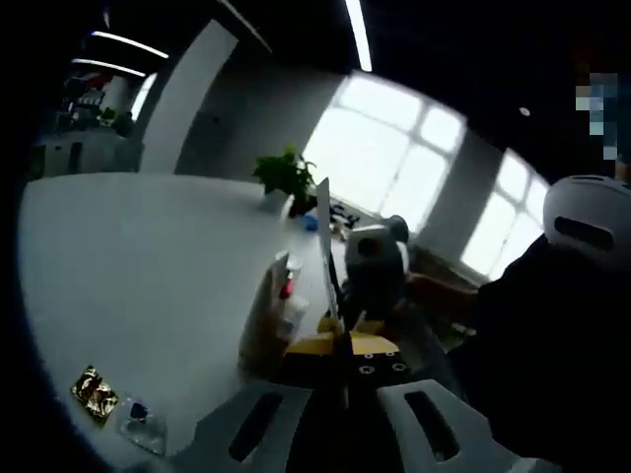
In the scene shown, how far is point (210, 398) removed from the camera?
0.168 m

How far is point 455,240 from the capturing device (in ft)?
7.424

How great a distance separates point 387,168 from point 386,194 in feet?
0.994

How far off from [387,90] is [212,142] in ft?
8.257

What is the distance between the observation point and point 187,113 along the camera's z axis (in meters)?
1.747

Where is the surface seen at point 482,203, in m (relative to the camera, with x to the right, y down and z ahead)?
(1.840, -0.494, 2.126)

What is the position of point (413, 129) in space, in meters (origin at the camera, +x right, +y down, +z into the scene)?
(0.932, -1.357, 2.124)

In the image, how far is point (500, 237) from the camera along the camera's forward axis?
214.4 centimetres

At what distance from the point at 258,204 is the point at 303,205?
10.11 inches

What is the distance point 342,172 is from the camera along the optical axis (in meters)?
2.348

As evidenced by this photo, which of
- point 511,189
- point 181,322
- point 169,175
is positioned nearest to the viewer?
point 181,322

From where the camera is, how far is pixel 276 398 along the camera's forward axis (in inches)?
2.01

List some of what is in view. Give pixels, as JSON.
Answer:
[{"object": "sachet", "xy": [327, 261]}]

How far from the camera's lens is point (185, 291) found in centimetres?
30.7

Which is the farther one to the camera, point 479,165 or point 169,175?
point 479,165

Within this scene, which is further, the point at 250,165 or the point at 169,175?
the point at 250,165

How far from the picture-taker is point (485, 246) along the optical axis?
2205 mm

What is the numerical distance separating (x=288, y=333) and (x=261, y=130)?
278.7cm
